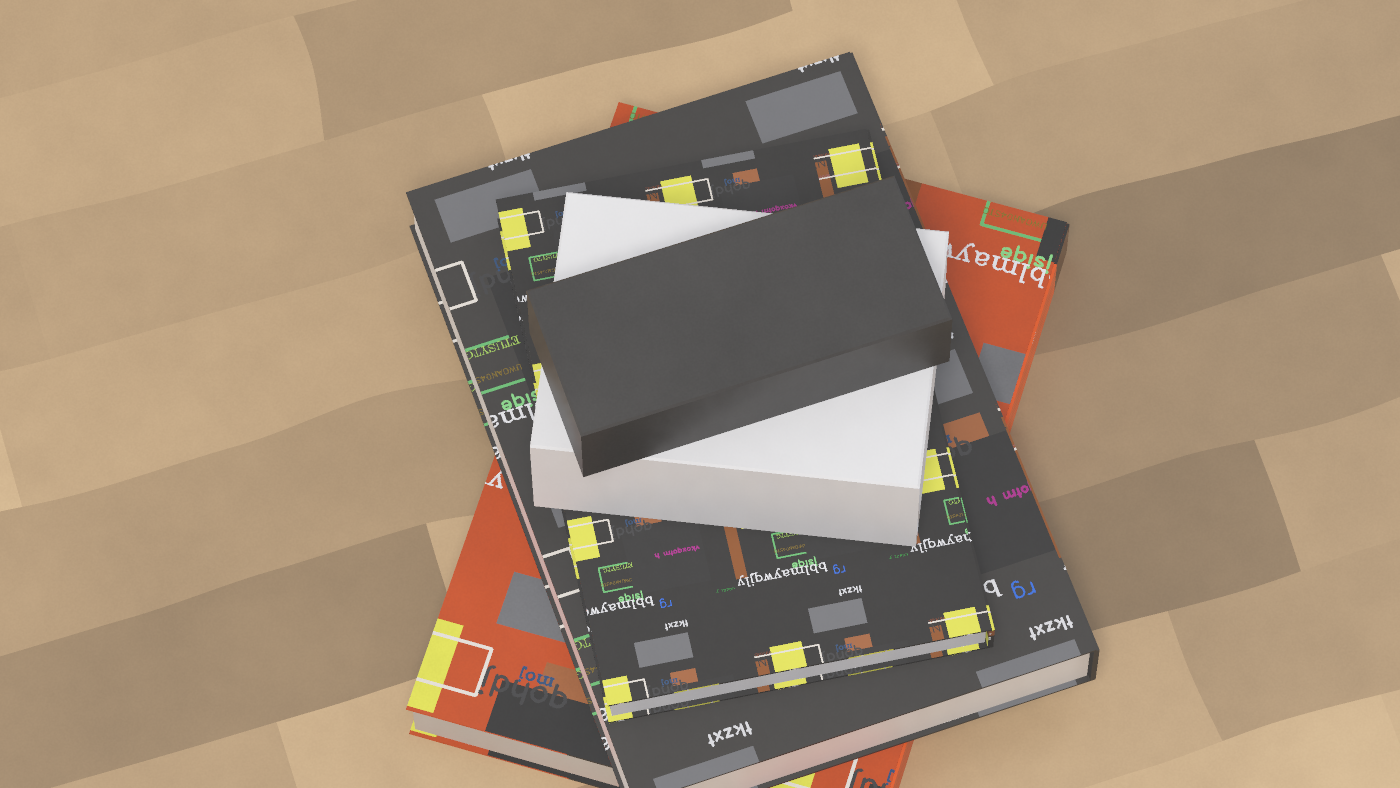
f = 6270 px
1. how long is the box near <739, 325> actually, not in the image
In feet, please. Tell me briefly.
Somewhere around 0.4 feet.
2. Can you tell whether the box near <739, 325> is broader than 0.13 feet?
Yes.
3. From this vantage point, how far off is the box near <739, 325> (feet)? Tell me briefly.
Around 6.8 feet.
